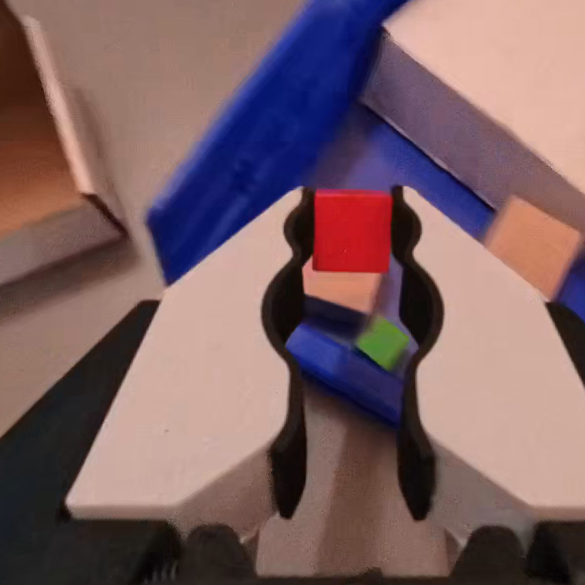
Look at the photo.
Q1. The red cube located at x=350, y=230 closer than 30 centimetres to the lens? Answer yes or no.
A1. yes

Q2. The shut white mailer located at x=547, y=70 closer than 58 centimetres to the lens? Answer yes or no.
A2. yes

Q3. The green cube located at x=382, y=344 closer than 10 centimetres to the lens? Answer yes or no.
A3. no

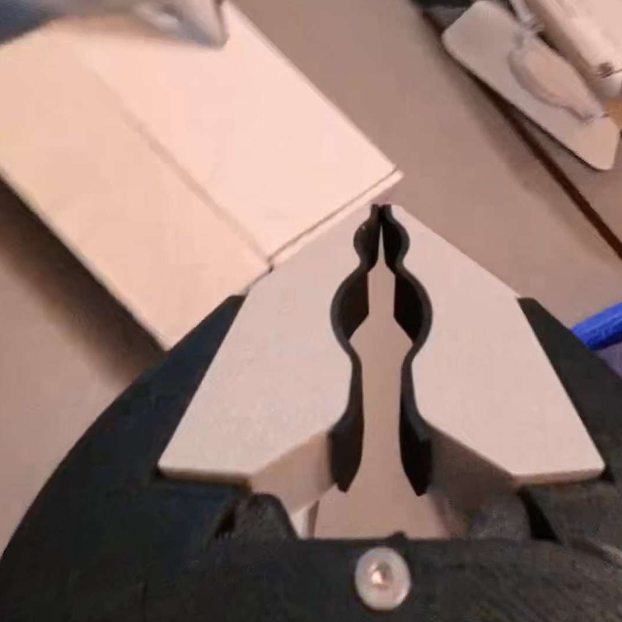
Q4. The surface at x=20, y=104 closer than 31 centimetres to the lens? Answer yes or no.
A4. yes

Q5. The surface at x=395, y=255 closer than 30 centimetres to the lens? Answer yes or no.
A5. yes

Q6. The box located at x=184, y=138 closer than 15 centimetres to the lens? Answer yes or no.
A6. no

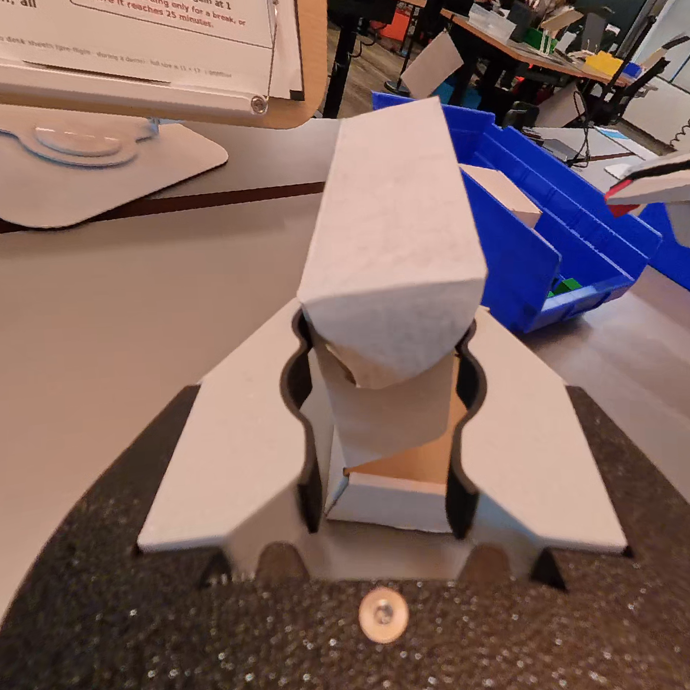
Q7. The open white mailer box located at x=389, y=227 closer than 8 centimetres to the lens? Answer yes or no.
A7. no

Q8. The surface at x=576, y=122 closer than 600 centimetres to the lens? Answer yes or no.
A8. yes

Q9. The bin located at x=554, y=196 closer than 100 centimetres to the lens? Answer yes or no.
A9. yes

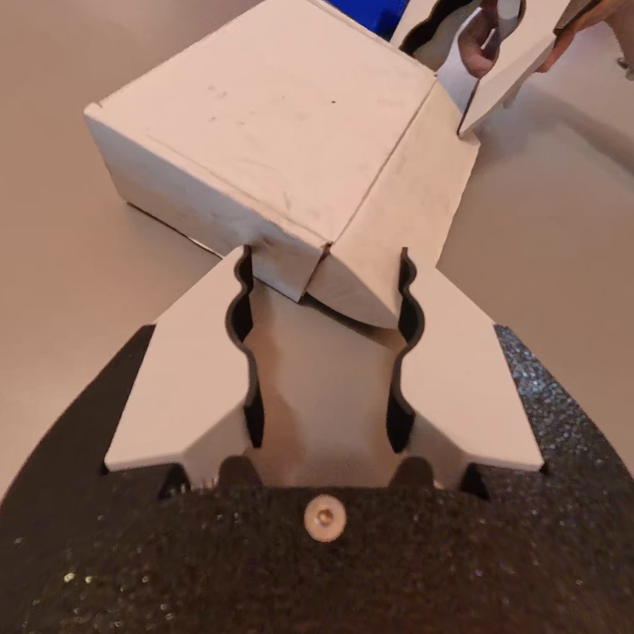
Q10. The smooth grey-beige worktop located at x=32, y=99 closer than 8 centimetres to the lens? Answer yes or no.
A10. no

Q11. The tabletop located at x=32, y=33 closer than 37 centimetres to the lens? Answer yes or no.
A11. yes

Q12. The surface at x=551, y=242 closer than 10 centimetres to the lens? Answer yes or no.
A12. no

